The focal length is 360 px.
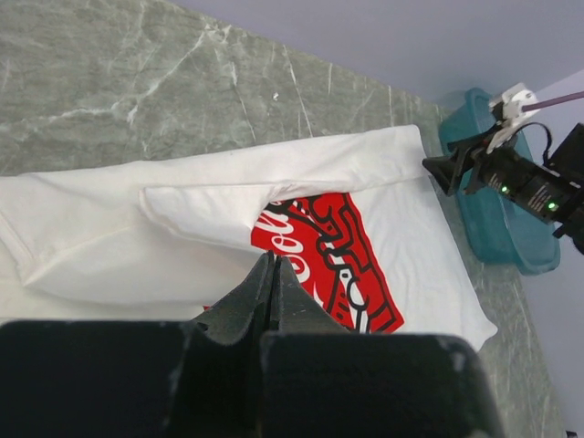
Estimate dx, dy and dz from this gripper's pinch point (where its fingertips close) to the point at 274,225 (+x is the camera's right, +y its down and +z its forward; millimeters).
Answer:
(-13, -13, 252)

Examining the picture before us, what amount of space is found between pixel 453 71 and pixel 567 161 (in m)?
0.31

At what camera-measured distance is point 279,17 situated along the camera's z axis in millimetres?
459

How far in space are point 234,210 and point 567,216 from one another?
0.40 meters

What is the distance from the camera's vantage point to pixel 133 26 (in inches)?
14.29

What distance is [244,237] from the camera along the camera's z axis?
369 mm

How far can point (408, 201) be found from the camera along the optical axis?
22.81 inches

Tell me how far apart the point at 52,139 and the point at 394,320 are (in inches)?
17.10

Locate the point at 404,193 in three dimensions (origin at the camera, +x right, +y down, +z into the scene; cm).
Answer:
(18.4, -4.4, 57.7)

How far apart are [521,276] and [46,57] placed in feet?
2.97

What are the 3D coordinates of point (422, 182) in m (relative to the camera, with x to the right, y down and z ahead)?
(0.229, -0.069, 0.622)

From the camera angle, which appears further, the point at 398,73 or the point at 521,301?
the point at 521,301

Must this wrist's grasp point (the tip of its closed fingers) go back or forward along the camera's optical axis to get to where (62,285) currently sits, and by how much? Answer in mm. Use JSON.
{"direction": "forward", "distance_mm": 117}

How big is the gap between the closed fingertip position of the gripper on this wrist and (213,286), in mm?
207

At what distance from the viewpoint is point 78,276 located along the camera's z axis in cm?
27.3

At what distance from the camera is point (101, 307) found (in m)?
0.28

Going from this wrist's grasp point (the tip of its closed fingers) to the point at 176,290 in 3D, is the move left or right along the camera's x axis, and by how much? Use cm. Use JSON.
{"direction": "left", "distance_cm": 9.6}

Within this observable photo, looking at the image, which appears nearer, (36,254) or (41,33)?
(36,254)

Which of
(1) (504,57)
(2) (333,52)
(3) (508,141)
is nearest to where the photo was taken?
(3) (508,141)

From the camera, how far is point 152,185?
1.077 ft

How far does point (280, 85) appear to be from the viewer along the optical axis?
47.3 centimetres

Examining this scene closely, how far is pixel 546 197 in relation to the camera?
445 millimetres

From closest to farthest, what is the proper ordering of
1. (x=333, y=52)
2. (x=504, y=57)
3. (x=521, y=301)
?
(x=333, y=52) < (x=504, y=57) < (x=521, y=301)

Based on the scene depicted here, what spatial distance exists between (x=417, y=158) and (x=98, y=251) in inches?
20.22

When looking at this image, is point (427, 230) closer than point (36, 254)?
No

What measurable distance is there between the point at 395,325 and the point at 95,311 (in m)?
0.36

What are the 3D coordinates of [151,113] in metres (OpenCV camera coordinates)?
(-0.137, -0.106, 0.349)
